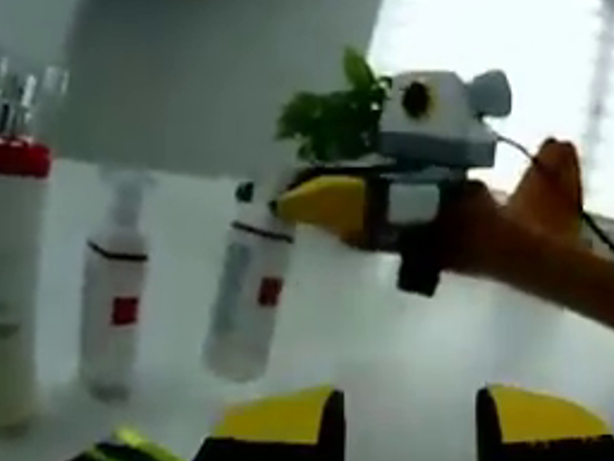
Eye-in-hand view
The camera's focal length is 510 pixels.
pixel (498, 314) z-depth = 68.5 centimeters
estimated 3D distance, pixel (127, 251) to pixel (612, 161) = 227.5 centimeters
pixel (591, 335) camera depth = 64.6 centimeters
pixel (68, 99) depth (from camera) = 340.8 centimeters
range to pixel (127, 251) = 32.5 centimeters
sensor-to-pixel (612, 161) distance = 200.0 centimeters
